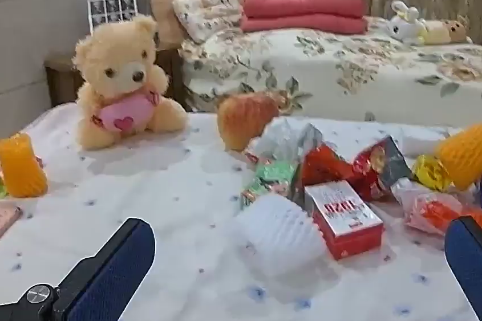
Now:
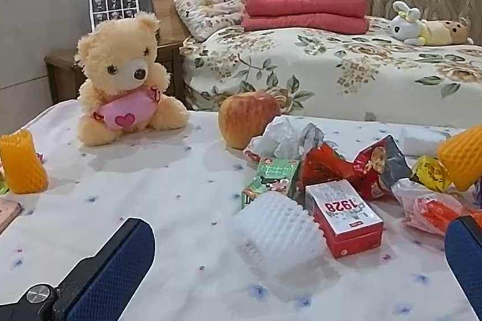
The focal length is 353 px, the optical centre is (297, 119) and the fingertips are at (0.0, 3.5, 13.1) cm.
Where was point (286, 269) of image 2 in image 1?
[286, 270]
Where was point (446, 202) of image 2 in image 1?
[446, 202]
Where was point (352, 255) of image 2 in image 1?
[352, 256]
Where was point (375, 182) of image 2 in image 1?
[375, 183]
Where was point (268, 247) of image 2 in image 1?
[267, 248]
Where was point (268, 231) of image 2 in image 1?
[268, 232]
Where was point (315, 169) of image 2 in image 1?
[314, 170]
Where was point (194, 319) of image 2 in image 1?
out of view
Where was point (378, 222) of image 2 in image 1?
[378, 223]
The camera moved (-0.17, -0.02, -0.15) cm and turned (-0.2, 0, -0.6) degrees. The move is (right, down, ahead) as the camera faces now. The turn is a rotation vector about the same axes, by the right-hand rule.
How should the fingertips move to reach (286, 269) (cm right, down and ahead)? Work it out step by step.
Same point in image 1: (286, 270)
Lens distortion: too large to triangulate
Depth ≈ 26.9 cm
Right of the camera ≈ -0.9 cm
Down from the camera ≈ 12.2 cm
Offset = (right, down, depth) - fingertips = (-0.9, 12.2, 26.9) - (0.0, 3.5, 13.1) = (-0.9, 8.7, 13.8) cm
Between the fingers? no
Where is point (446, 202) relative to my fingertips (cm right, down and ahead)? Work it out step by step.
Same point in image 1: (446, 202)
Lens distortion: too large to triangulate
Depth ≈ 30.9 cm
Right of the camera ≈ 14.2 cm
Down from the camera ≈ 7.9 cm
Offset = (right, down, depth) - fingertips = (14.2, 7.9, 30.9) - (0.0, 3.5, 13.1) = (14.2, 4.4, 17.8) cm
Between the fingers? no
